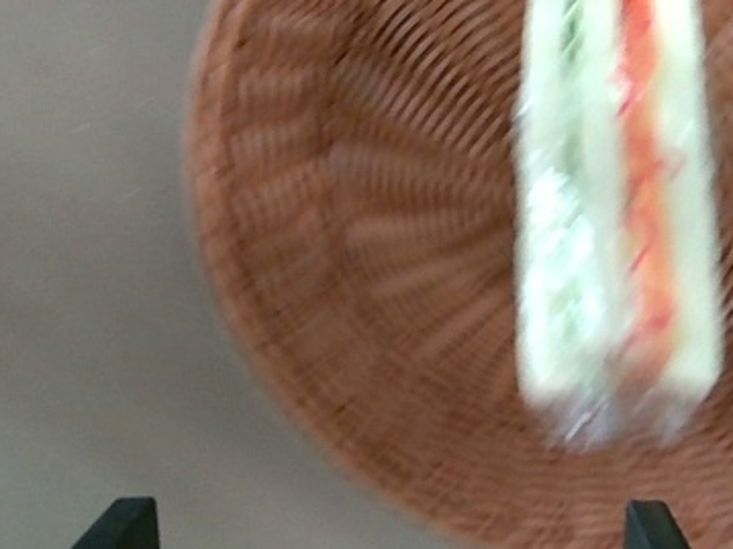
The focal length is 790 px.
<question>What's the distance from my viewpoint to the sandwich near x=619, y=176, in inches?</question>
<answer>8.2 inches.</answer>
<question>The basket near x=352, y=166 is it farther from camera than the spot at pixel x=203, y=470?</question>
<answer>Nope.</answer>
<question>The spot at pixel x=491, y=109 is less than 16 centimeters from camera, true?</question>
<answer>Nope.</answer>
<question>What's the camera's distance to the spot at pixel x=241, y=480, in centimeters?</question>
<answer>42.2 centimeters.</answer>
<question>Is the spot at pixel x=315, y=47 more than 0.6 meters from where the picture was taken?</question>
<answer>Nope.</answer>
